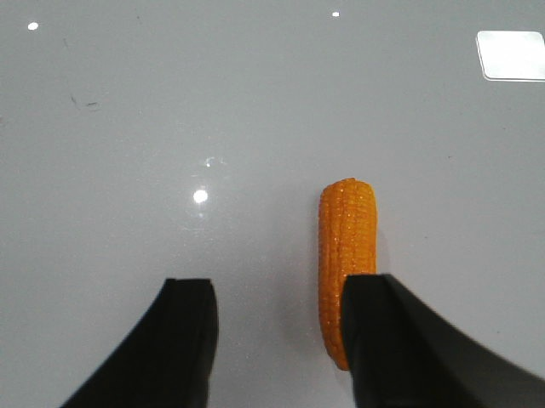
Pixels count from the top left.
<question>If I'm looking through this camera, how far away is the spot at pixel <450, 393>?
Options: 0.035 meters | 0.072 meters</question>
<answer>0.072 meters</answer>
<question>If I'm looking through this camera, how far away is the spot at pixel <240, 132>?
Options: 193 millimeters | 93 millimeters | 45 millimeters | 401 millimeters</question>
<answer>401 millimeters</answer>
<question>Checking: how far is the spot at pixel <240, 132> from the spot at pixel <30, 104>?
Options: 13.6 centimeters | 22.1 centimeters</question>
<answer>22.1 centimeters</answer>
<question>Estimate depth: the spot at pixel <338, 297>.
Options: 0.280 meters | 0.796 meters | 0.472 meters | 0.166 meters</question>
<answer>0.280 meters</answer>
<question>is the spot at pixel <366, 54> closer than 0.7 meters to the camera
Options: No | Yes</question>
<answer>Yes</answer>
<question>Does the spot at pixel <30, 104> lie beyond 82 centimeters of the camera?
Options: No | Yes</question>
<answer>No</answer>
